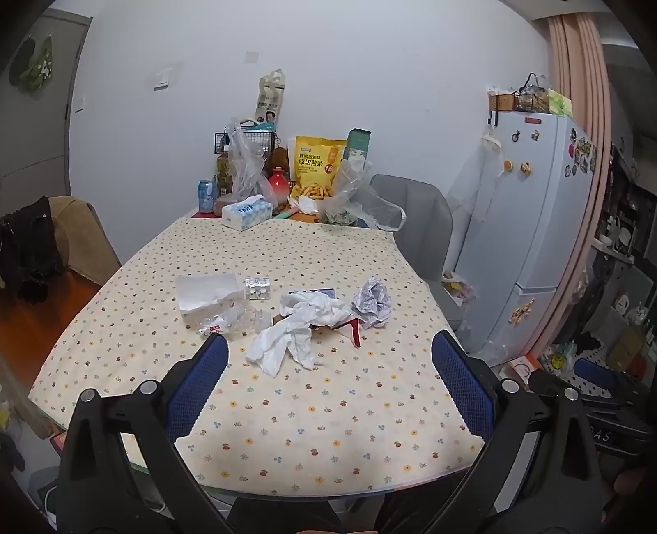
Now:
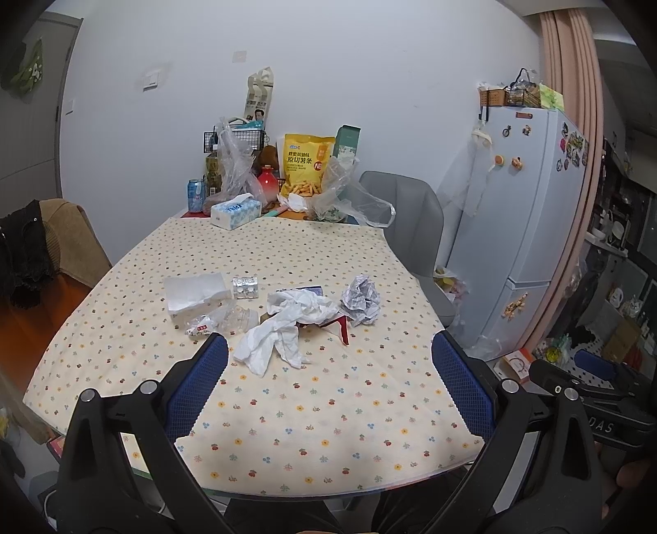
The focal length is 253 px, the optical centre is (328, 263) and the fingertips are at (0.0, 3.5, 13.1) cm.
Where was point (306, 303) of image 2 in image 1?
[320, 305]
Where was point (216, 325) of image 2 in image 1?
[229, 325]
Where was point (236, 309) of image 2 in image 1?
[248, 310]
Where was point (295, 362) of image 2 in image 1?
[307, 364]
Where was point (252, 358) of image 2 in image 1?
[264, 359]
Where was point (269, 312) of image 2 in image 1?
[282, 314]
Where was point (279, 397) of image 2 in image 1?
[291, 398]
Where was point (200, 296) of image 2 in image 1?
[212, 296]
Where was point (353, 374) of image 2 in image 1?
[364, 375]
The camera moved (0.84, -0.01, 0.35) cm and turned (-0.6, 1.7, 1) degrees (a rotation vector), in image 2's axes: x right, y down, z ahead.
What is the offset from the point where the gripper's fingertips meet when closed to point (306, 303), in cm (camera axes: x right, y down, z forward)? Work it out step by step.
In image 1: (320, 305)
Lens distortion: small
Corrected for the turn = (320, 305) rotated by (0.6, -1.7, -1) degrees = (313, 303)
Parallax in x = 313 - 306 = 7 px, too small to triangulate
Estimated depth: about 31.6 cm
Right of the camera = (x - centre x) * depth / focal length = (306 - 328) * 31.6 / 253 = -2.7 cm
Down from the camera = (y - centre y) * depth / focal length = (303 - 263) * 31.6 / 253 = 5.0 cm
Offset = (right, down, depth) - fingertips = (-2.7, 5.0, 31.6) - (0.0, 3.5, 13.1) = (-2.7, 1.5, 18.5) cm
Between the fingers? no
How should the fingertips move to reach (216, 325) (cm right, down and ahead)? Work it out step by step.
In image 1: (229, 325)
Lens distortion: small
Corrected for the turn = (229, 325) rotated by (0.6, -1.7, -1) degrees = (222, 325)
Parallax in x = 222 - 216 = 6 px, too small to triangulate
Estimated depth: about 31.1 cm
Right of the camera: about -15.1 cm
Down from the camera: about 8.4 cm
Offset = (right, down, depth) - fingertips = (-15.1, 8.4, 31.1) - (0.0, 3.5, 13.1) = (-15.1, 4.9, 18.0) cm
Between the fingers? no
